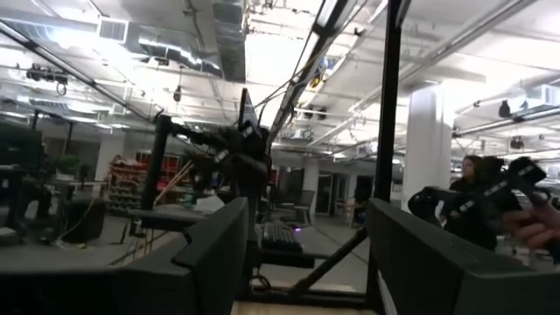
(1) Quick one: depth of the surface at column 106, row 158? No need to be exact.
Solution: 5.0 metres
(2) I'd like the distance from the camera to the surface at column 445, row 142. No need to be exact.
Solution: 3.9 metres
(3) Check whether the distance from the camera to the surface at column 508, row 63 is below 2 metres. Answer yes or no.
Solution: No
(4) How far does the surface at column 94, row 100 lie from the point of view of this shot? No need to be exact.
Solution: 5.1 metres
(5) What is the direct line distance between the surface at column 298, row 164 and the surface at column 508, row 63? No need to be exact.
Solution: 3.5 metres
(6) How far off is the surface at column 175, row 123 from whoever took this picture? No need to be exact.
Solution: 1.2 metres
